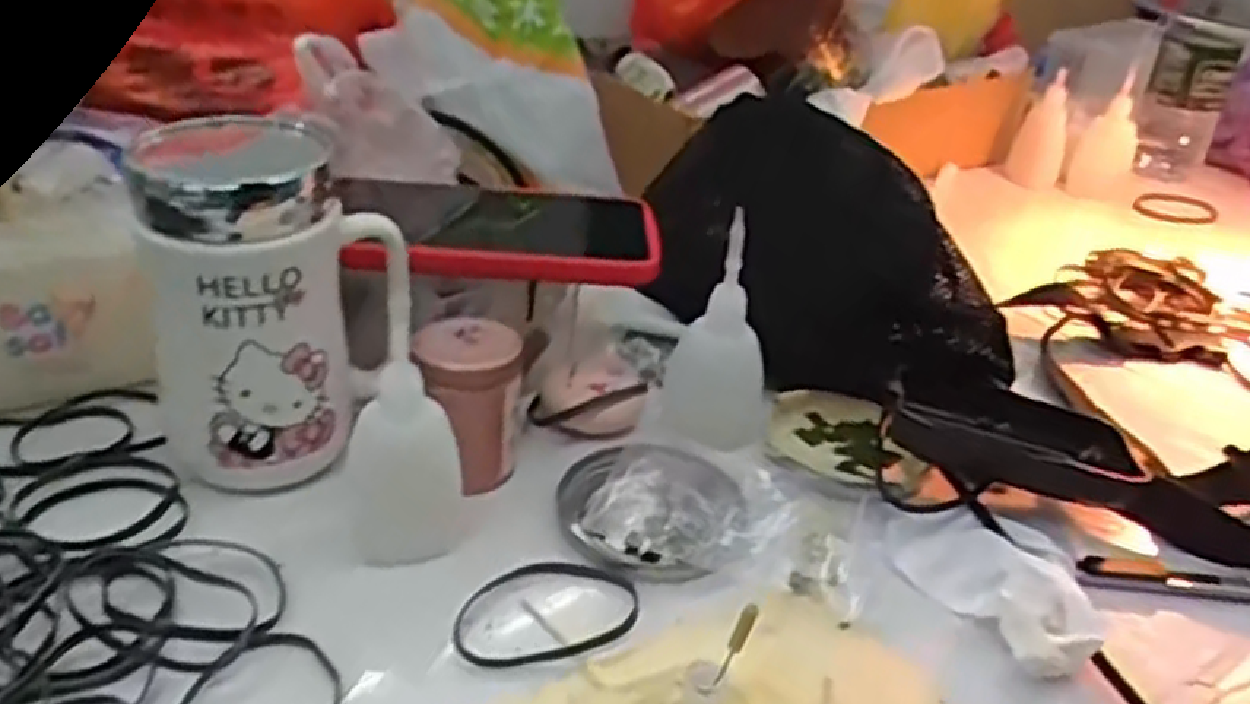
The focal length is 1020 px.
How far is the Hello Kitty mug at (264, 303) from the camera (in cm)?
41.8
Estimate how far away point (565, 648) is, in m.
0.378
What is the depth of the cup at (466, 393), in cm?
43.7
